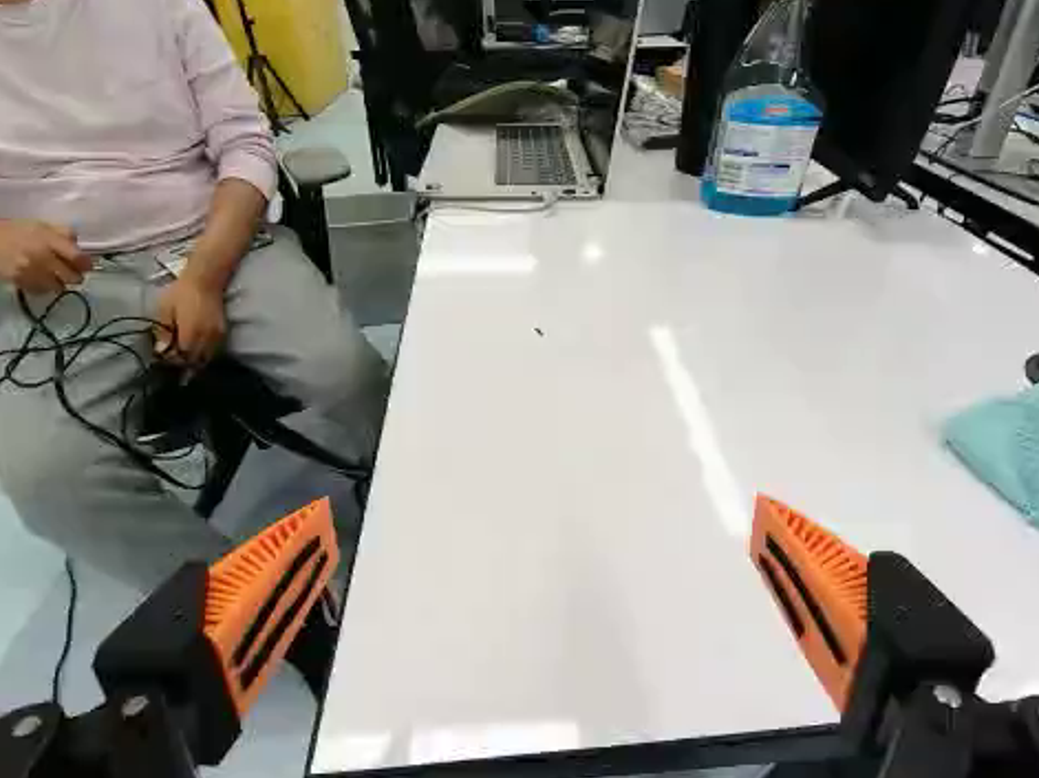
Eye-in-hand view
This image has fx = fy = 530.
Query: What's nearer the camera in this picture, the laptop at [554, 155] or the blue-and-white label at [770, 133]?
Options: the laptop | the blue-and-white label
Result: the blue-and-white label
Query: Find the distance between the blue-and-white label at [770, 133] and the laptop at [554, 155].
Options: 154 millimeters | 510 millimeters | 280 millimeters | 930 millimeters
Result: 280 millimeters
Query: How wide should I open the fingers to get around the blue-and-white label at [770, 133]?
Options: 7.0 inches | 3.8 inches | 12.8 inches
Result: 3.8 inches
